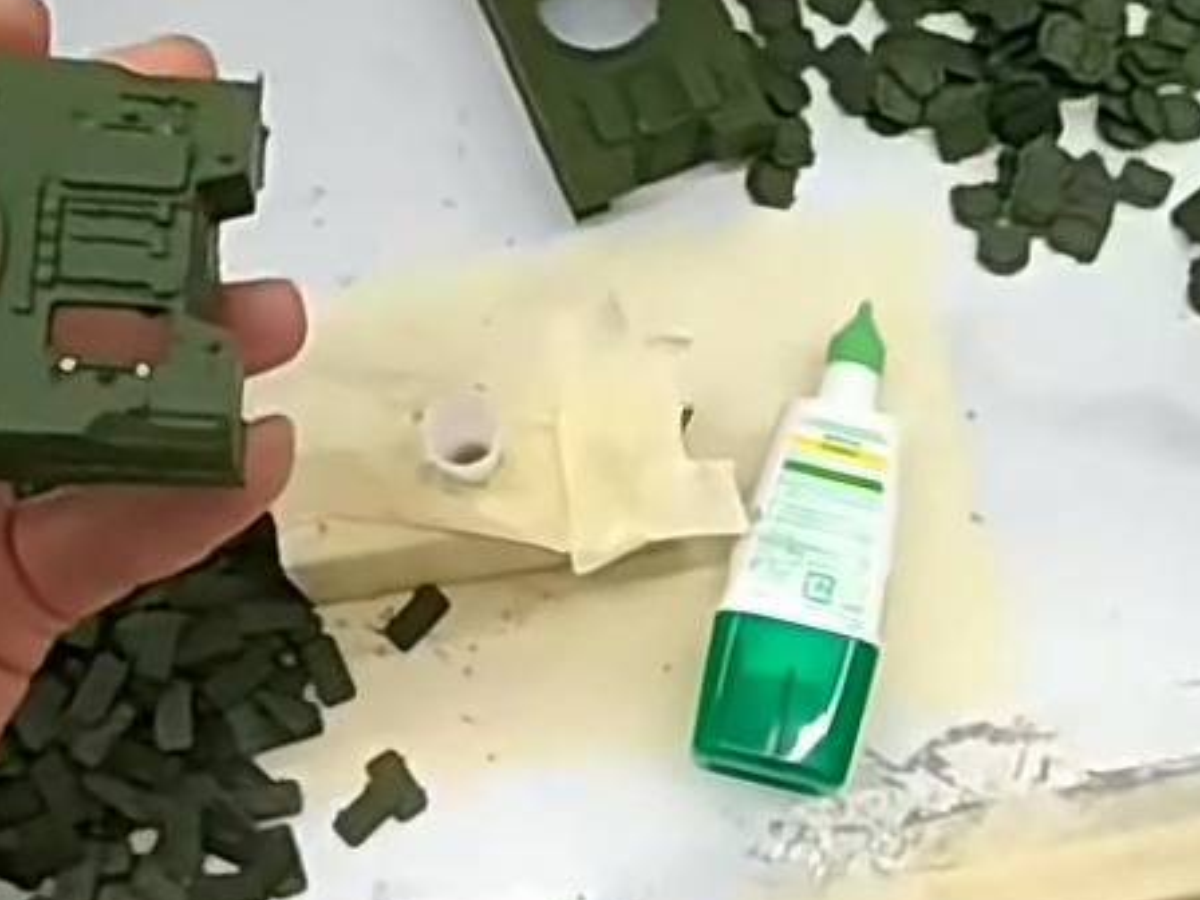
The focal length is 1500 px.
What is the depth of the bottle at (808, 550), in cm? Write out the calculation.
Opposite edges: (863, 306), (764, 788)
Physical size ≈ 9.8 cm
Apparent size = √((863 − 764)² + (788 − 306)²) = 492 px
Depth = focal length × physical size ÷ apparent size = 1500 × 9.8 ÷ 492 = 29.9 cm
